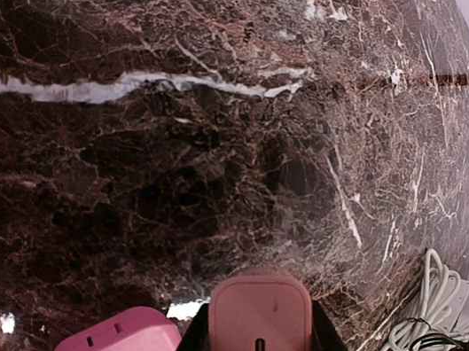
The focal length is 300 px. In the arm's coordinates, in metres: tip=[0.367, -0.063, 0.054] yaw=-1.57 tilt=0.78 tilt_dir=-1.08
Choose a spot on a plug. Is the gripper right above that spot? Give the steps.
Plug: at (136, 338)
Where the gripper would land: (198, 273)
Offset right in the picture ≈ -0.036 m
Offset up in the picture ≈ -0.012 m
Picture right, in the arm's axes = (cos(yaw), sin(yaw)) = (cos(-1.57), sin(-1.57)) = (0.001, -1.000)
Picture up, in the arm's axes = (-sin(yaw), cos(yaw)) = (1.000, 0.001)
Move = offset right × picture right + offset up × picture up = -0.036 × (0.001, -1.000) + (-0.012) × (1.000, 0.001) = (-0.012, 0.036) m
Goal = tip + move = (0.367, -0.063) + (-0.012, 0.036) = (0.355, -0.027) m
Distance to move = √((-0.012)² + 0.036²) = 0.038 m
Lined up (within 0.02 m)? 0.038 ≥ 0.02, so no
